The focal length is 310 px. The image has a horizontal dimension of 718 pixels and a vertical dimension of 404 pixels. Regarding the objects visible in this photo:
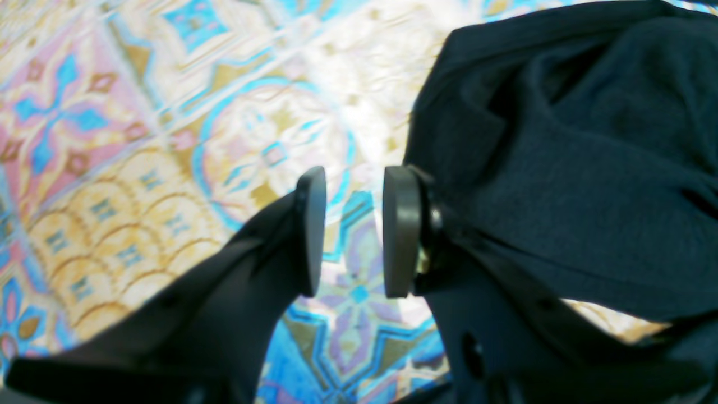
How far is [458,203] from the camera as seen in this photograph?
0.15 metres

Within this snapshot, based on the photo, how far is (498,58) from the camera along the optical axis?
16.3 cm

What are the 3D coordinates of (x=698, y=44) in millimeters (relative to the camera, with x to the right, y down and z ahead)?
(173, -84, 154)

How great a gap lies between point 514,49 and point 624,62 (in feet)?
0.19

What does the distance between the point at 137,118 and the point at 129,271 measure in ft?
0.28

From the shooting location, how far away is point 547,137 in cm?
15.4

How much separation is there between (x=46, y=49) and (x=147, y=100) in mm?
66

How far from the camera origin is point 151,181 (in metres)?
0.17

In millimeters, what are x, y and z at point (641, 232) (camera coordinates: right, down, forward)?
(141, 14, 153)

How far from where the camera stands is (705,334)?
5.88 inches

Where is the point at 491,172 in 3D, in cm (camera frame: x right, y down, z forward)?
(6.4, -1.7, 15.5)

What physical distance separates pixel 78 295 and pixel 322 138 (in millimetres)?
154

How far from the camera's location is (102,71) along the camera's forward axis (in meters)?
0.17

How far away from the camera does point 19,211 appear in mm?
162

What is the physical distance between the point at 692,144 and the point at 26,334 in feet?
1.19

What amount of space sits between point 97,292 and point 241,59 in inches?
5.83

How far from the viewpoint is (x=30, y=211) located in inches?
6.39

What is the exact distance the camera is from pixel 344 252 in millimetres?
167
